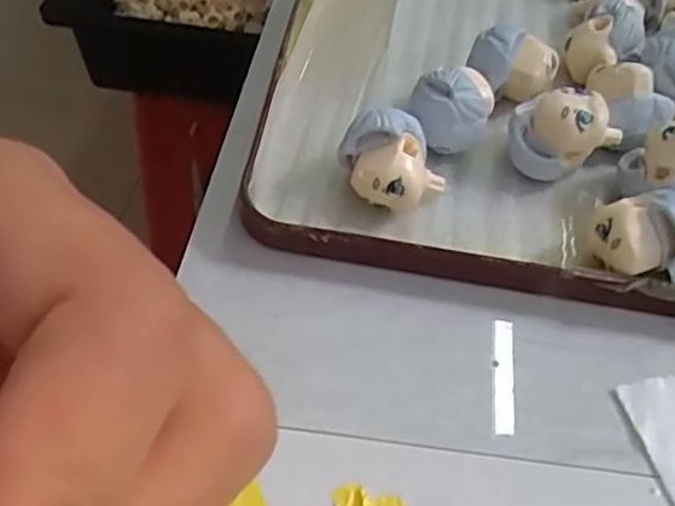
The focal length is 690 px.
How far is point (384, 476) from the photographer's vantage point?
0.499 ft

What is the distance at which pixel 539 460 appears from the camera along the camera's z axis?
15.4 cm

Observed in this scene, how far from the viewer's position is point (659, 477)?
0.497 ft

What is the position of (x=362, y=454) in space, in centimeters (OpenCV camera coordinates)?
(0.6, 4.5, 15.4)

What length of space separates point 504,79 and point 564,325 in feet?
0.262

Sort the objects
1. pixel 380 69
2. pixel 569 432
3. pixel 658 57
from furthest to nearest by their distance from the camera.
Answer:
pixel 380 69 → pixel 658 57 → pixel 569 432

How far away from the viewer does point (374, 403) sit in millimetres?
163

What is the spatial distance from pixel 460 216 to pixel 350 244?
0.119 ft

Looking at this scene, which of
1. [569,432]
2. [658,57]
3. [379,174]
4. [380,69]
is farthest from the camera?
[380,69]

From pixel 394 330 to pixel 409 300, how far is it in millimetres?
10

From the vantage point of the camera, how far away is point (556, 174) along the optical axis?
0.195 m

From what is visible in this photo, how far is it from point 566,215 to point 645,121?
0.037 m

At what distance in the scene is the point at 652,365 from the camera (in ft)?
0.548

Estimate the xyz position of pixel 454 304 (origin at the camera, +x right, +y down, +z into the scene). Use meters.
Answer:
(0.030, 0.013, 0.178)

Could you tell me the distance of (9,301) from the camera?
8.0cm

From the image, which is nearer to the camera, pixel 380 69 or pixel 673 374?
pixel 673 374

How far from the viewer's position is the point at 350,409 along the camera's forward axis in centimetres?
16.1

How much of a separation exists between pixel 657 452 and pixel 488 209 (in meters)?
0.076

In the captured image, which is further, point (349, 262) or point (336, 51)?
point (336, 51)

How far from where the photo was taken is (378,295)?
18.0 cm

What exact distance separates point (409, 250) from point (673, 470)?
0.257ft

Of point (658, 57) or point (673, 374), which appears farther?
point (658, 57)

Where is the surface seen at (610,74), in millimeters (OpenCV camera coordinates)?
(79, -52, 199)
